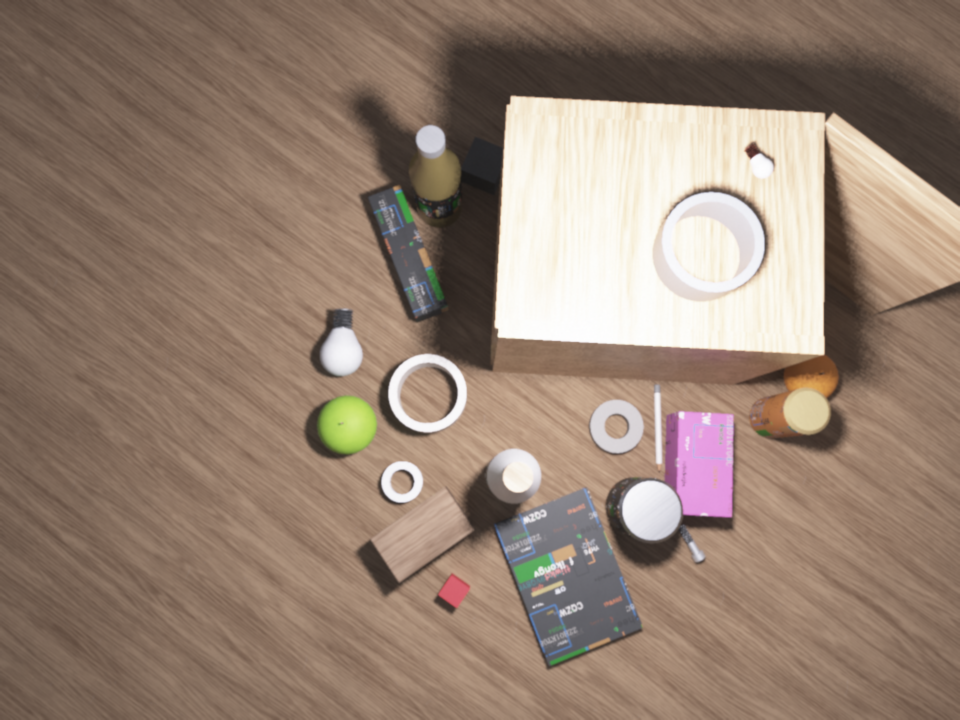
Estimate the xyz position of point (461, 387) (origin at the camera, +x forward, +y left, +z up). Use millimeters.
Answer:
(1058, 23, -34)

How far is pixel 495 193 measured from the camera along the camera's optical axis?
3.737 feet

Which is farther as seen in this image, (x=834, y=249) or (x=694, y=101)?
(x=694, y=101)

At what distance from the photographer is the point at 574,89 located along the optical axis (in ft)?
3.799

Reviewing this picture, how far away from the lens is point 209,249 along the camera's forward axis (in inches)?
44.39

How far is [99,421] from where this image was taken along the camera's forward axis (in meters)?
1.099

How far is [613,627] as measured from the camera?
105.4 centimetres

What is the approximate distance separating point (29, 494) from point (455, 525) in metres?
0.544

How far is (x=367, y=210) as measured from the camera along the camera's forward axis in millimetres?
1135

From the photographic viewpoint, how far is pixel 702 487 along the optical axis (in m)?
1.022

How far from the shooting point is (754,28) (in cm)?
117.0

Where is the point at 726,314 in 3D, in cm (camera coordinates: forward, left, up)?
(82.0, -23.5, 4.3)

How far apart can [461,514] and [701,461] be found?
0.293m

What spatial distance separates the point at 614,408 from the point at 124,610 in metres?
0.660

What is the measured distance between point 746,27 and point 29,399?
1.067 metres

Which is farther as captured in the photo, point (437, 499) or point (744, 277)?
point (437, 499)

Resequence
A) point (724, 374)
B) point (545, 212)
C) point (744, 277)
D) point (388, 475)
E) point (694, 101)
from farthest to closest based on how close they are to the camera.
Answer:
point (694, 101) → point (388, 475) → point (724, 374) → point (545, 212) → point (744, 277)
